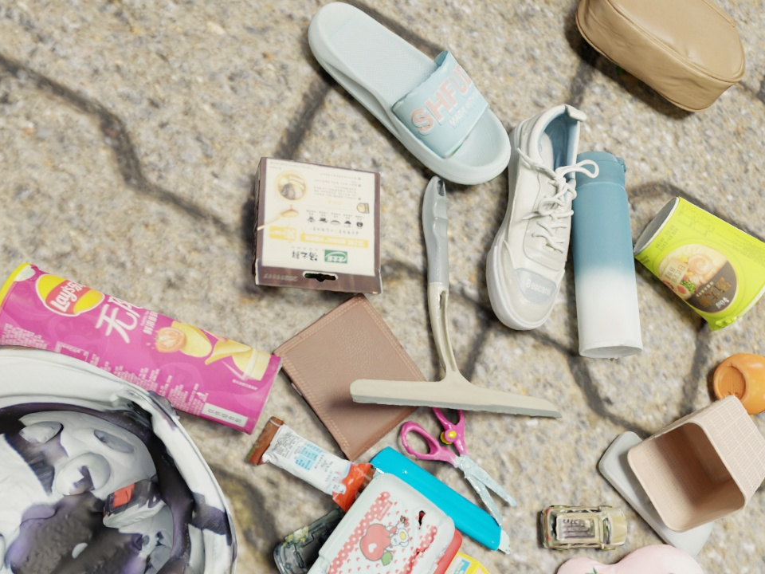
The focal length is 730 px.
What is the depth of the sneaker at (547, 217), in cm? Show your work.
Opposite edges: (565, 104), (520, 331)
Real size parallel to the image plane ≈ 23.2 cm
Apparent size = sqrt((565 - 520)^2 + (331 - 104)^2) = 231 px
Distance from the camera = focal length * real size / apparent size = 730 * 23.2 / 231 = 73.3 cm
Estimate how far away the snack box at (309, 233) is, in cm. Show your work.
Opposite edges: (314, 163), (314, 289)
Real size parallel to the image plane ≈ 11.6 cm
Apparent size = 289 - 163 = 126 px
Distance from the camera = focal length * real size / apparent size = 730 * 11.6 / 126 = 67.2 cm
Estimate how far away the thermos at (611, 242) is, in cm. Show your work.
Opposite edges: (597, 151), (611, 358)
Real size parallel to the image plane ≈ 21.9 cm
Apparent size = sqrt((611 - 597)^2 + (358 - 151)^2) = 207 px
Distance from the camera = focal length * real size / apparent size = 730 * 21.9 / 207 = 77.2 cm
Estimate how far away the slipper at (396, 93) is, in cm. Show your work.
Opposite edges: (327, 3), (501, 172)
Real size parallel to the image plane ≈ 24.3 cm
Apparent size = sqrt((501 - 327)^2 + (172 - 3)^2) = 243 px
Distance from the camera = focal length * real size / apparent size = 730 * 24.3 / 243 = 73.0 cm
